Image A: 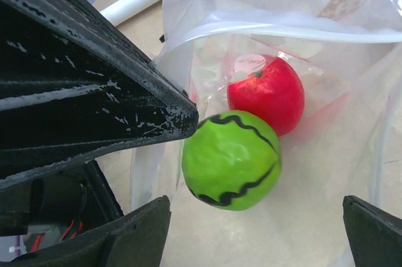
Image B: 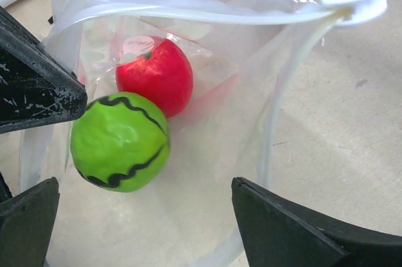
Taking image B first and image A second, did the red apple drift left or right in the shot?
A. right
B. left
A
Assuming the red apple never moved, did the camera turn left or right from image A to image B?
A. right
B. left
A
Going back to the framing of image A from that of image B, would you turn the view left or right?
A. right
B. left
B
